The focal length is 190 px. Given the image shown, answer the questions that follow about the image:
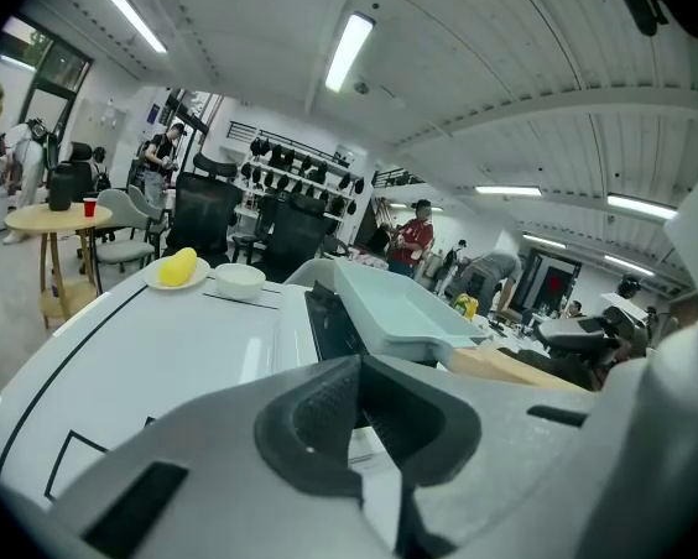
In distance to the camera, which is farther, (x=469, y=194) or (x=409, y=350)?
(x=469, y=194)

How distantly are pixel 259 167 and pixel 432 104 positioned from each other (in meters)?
2.598

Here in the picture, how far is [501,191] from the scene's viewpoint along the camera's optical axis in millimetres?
2435

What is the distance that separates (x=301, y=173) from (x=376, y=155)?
1.732 metres

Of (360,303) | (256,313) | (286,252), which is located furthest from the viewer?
(286,252)

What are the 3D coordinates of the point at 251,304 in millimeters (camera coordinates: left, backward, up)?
(181, -330, -49)

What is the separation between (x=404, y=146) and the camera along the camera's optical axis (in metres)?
3.020

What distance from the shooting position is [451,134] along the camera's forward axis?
1989 millimetres

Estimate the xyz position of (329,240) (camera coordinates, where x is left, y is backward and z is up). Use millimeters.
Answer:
(315, -3004, 636)

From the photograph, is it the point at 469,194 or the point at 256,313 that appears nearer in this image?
the point at 256,313

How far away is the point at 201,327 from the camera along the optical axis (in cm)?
23.2

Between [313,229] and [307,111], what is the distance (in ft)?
9.076

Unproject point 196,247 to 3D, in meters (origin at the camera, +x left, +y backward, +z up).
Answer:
(1.179, -1.214, 0.225)

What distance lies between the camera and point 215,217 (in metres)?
1.234

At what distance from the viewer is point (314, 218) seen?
1610 mm

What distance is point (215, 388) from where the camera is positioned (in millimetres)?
166

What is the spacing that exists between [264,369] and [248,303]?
157mm

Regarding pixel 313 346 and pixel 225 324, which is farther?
pixel 225 324

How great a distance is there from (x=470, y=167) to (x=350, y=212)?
255.1 centimetres

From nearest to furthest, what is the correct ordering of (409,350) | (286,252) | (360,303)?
(409,350)
(360,303)
(286,252)

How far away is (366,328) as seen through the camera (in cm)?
16.9

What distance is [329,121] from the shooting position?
2.945 m

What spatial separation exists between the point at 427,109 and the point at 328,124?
1978mm
